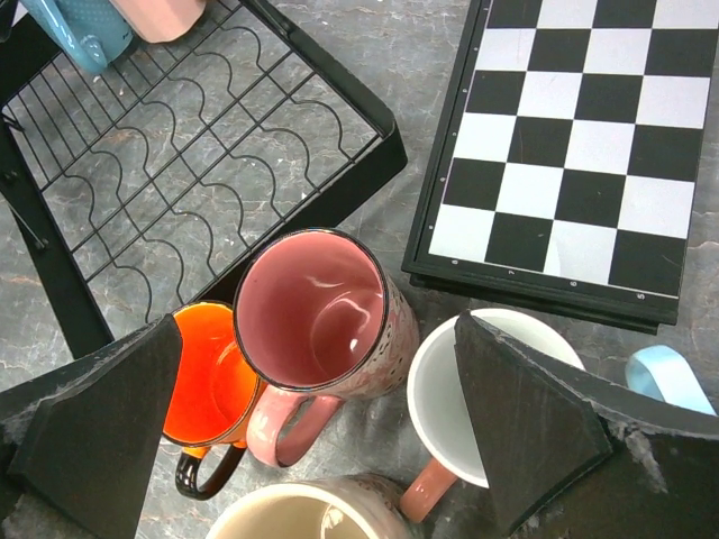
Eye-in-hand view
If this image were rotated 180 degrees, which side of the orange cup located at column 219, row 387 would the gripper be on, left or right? left
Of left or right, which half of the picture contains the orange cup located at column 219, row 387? left
